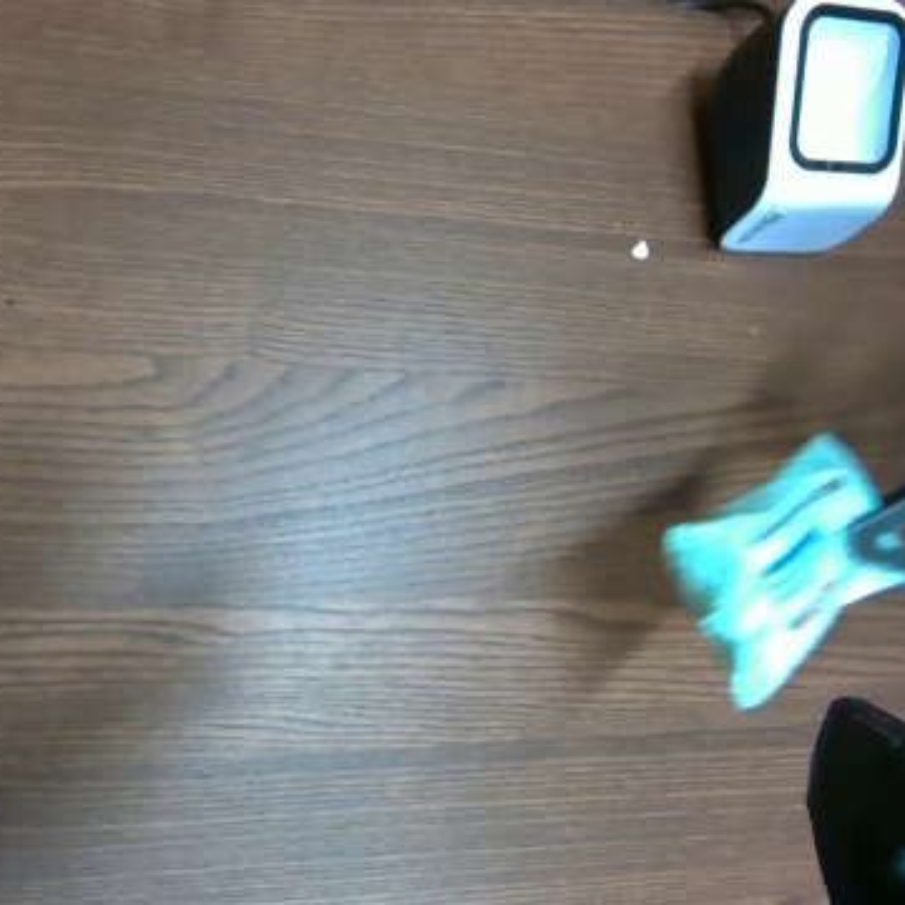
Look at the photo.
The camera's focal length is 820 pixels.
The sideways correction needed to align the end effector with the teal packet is 17.5 centimetres right.
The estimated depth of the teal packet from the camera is 35.5 centimetres.
